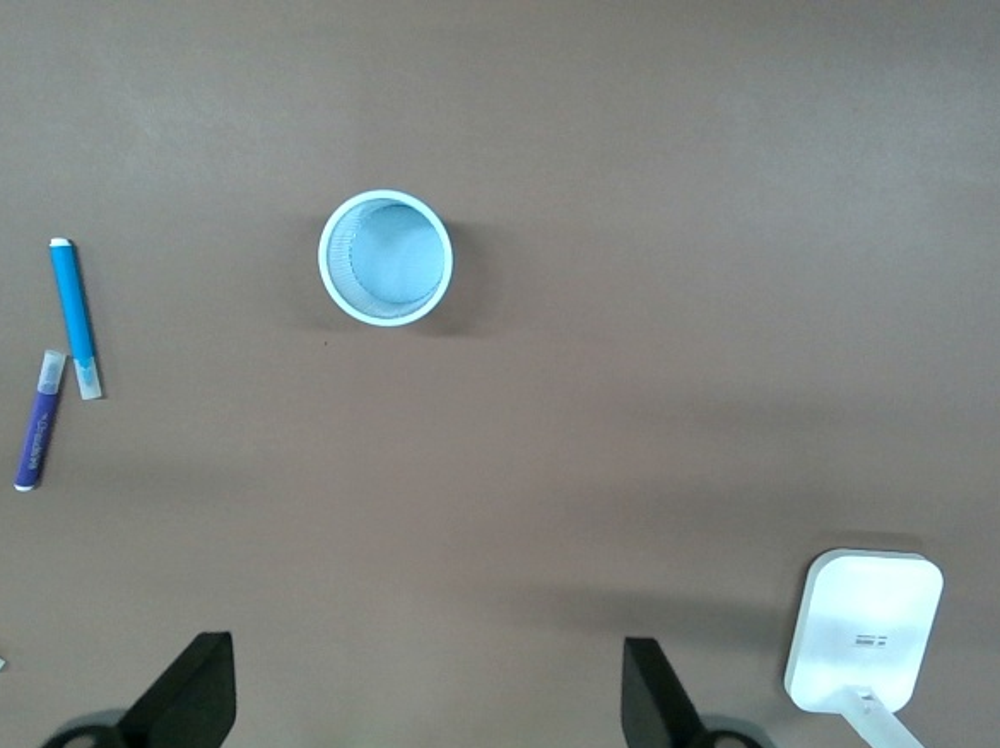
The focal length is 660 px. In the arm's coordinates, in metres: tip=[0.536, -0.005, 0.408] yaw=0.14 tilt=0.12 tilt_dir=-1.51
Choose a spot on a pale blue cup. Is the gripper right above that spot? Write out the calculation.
Pale blue cup: pixel (385, 257)
Spot straight below the gripper: (466, 371)
Error right in the image ≈ -0.064 m
Error up in the image ≈ 0.096 m
Image right, in the arm's axes = (cos(yaw), sin(yaw)) = (cos(0.14), sin(0.14)) = (0.990, 0.140)
Image up, in the arm's axes = (-sin(yaw), cos(yaw)) = (-0.140, 0.990)
Move = error right * image right + error up * image up = -0.064 * (0.990, 0.140) + 0.096 * (-0.140, 0.990) = (-0.077, 0.086) m
New position = tip + move = (0.536, -0.005) + (-0.077, 0.086) = (0.459, 0.081) m
Distance to move = sqrt((-0.077)^2 + 0.086^2) = 0.115 m
Lined up (within 0.02 m)? 0.115 >= 0.02, so no
